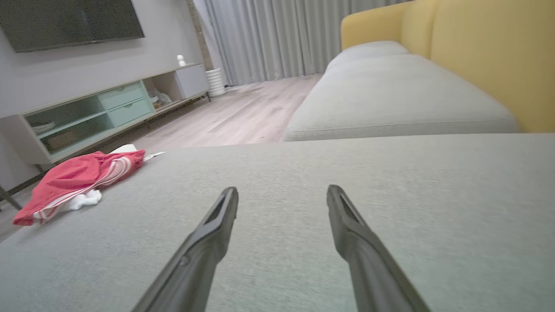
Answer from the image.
3D dist the garment near (74, 180) to the spot at pixel (277, 298) (meters): 0.44
3D dist the spot at pixel (161, 261) to the spot at pixel (294, 138) (meters): 0.47
3D dist the spot at pixel (92, 205) to the spot at pixel (72, 39) (meters): 2.34
